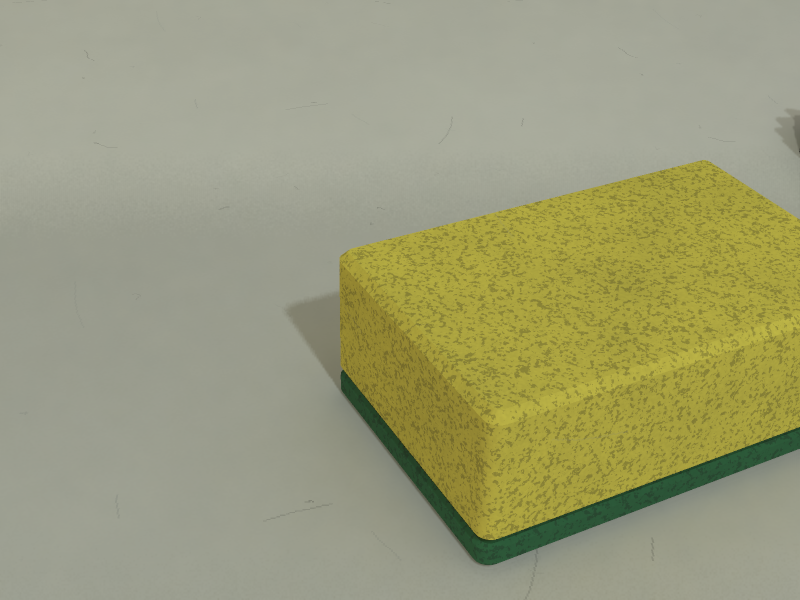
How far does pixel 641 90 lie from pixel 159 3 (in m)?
0.201

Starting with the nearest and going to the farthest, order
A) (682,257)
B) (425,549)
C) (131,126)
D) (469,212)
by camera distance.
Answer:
(425,549) → (682,257) → (469,212) → (131,126)

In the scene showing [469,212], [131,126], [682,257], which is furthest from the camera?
[131,126]

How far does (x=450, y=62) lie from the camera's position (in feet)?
1.548

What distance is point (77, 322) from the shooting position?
326 millimetres

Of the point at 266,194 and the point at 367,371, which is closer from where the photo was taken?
the point at 367,371

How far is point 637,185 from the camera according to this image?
1.019 feet

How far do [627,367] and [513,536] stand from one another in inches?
1.63

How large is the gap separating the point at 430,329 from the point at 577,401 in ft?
0.113

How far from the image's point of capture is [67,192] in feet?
1.259

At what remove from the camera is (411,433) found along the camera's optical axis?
27.0 centimetres

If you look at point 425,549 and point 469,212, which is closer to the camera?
point 425,549

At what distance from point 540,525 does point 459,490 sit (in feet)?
0.061

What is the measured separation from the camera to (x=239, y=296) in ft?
1.107

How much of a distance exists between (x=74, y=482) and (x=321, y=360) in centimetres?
6.9

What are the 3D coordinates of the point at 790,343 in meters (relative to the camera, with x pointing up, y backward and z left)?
(-0.009, -0.265, -0.082)

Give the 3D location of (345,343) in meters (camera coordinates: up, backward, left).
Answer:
(-0.010, -0.292, 0.013)

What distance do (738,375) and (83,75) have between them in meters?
0.285

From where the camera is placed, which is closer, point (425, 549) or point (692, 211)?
point (425, 549)

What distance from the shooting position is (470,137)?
42.0 cm

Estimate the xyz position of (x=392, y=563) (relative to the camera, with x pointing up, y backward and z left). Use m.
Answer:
(-0.053, -0.256, 0.002)

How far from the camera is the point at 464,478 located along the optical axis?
0.251m

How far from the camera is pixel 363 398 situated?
0.959ft
